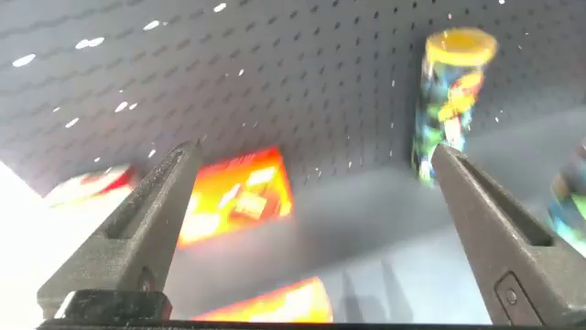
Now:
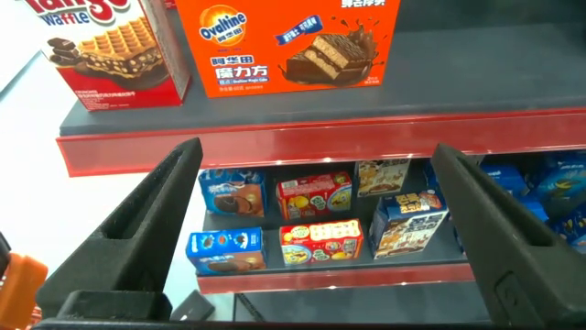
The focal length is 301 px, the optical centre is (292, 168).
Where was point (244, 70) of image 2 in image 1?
out of view
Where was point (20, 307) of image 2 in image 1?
out of view
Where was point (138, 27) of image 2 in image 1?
out of view
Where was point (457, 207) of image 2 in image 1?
on the gripper
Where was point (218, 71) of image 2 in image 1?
out of view
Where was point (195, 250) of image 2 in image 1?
out of view
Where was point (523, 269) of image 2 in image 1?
on the gripper
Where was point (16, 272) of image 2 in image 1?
out of view
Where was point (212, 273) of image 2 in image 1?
out of view
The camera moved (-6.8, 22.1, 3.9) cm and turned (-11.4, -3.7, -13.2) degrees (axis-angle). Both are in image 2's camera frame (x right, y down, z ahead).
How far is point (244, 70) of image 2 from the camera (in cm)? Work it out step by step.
Match in image 1: out of view, so can't triangulate
Estimated depth ≈ 24.9 cm
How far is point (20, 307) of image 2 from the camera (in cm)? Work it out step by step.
Match in image 1: out of view, so can't triangulate
Estimated depth ≈ 29.9 cm
